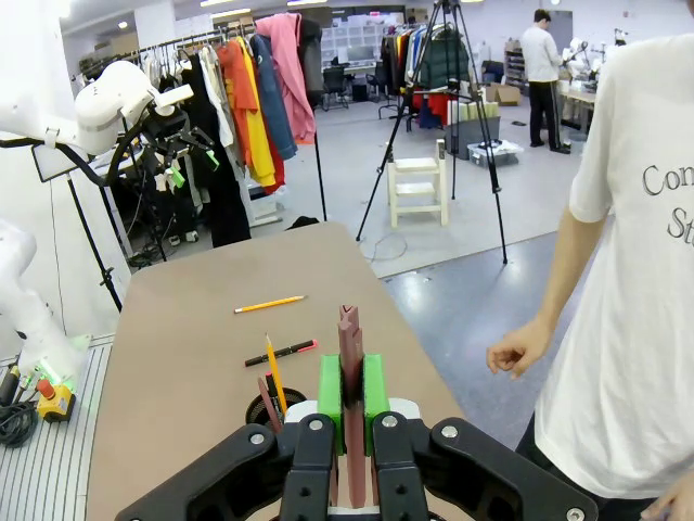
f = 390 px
Prompt: Which sits in front relative to the camera, the spot at pixel (415, 21) or the spot at pixel (638, 396)? Format: JSON
Response: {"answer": "spot at pixel (638, 396)"}

Prompt: Which sits in front relative to the camera, the spot at pixel (542, 224) or the spot at pixel (496, 431)? Format: JSON
Response: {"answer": "spot at pixel (496, 431)"}

Prompt: Which sits in front relative to the camera, the spot at pixel (60, 384) or the spot at pixel (522, 152)? Format: JSON
Response: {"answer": "spot at pixel (60, 384)"}

Prompt: The spot at pixel (88, 201) — depth in m? Format: JSON
Response: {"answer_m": 1.73}

Prompt: distance the spot at pixel (88, 201) and the spot at pixel (415, 21)
Measure in m. Format: JSON
Response: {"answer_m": 6.00}

